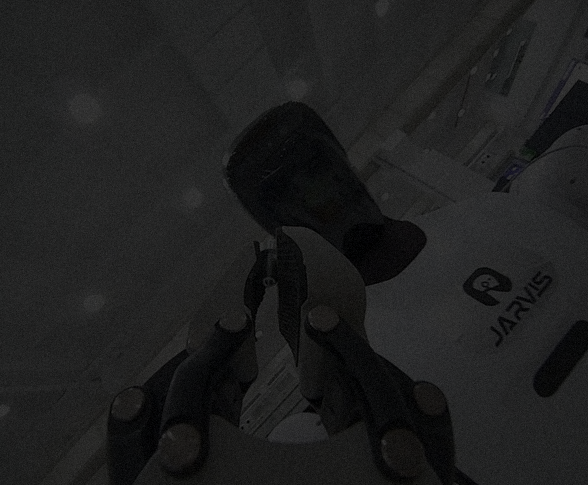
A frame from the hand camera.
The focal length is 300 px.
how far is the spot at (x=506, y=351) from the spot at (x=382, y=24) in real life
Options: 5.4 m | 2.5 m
5.4 m

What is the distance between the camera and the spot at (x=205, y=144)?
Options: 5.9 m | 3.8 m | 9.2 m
3.8 m

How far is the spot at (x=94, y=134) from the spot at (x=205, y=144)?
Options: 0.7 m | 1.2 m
1.2 m

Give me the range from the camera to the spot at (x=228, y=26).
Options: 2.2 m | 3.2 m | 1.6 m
3.2 m

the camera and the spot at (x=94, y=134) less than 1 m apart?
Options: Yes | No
No

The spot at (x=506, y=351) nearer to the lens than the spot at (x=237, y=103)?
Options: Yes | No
Yes

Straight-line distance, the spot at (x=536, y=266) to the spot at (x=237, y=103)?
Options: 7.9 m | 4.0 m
4.0 m

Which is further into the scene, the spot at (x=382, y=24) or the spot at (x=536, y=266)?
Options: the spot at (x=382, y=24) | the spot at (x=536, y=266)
the spot at (x=382, y=24)

